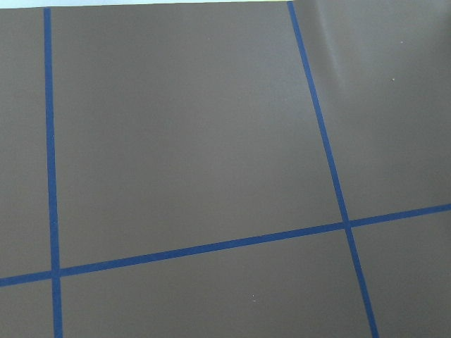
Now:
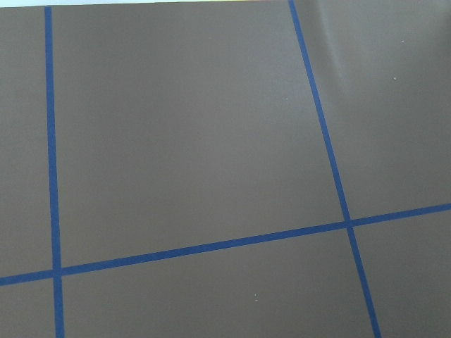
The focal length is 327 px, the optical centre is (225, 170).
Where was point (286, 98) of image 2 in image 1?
[285, 99]
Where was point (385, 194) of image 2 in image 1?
[384, 195]
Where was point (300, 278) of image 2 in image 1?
[299, 279]
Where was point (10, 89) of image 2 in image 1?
[9, 89]
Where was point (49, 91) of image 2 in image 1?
[48, 92]
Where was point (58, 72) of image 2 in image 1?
[57, 73]
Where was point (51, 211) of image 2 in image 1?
[49, 212]
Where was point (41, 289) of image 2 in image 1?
[40, 290]
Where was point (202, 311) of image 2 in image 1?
[201, 312]
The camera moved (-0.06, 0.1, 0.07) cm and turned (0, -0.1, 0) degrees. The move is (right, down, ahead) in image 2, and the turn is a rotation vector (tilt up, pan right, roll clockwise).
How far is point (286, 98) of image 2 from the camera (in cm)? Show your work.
Same point in image 1: (285, 99)
Lens distortion: small
With the camera's turn undone = (285, 99) rotated by (0, 0.1, 0) degrees = (286, 99)
Shift in y = 99 - 98 = 1 px, too small to triangulate
Depth by eye ≈ 52.5 cm
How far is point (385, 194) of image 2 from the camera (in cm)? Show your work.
Same point in image 1: (384, 195)
Lens distortion: small
With the camera's turn undone = (384, 195) rotated by (0, 0.1, 0) degrees = (385, 195)
Shift in y = 195 - 194 = 1 px, too small to triangulate
Depth by eye ≈ 50.6 cm
